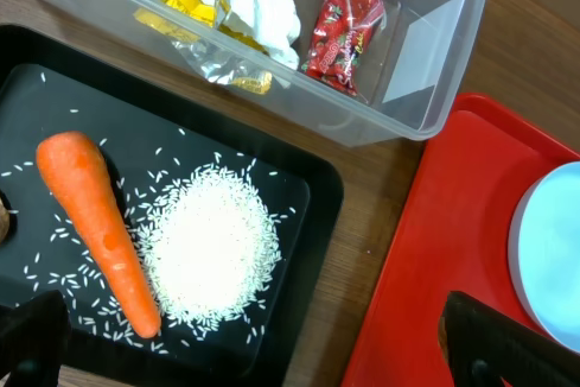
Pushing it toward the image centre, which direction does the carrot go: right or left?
right
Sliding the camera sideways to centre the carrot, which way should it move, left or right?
left
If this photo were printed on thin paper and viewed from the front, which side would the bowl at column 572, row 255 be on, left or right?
right
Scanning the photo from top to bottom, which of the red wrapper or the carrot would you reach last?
the carrot
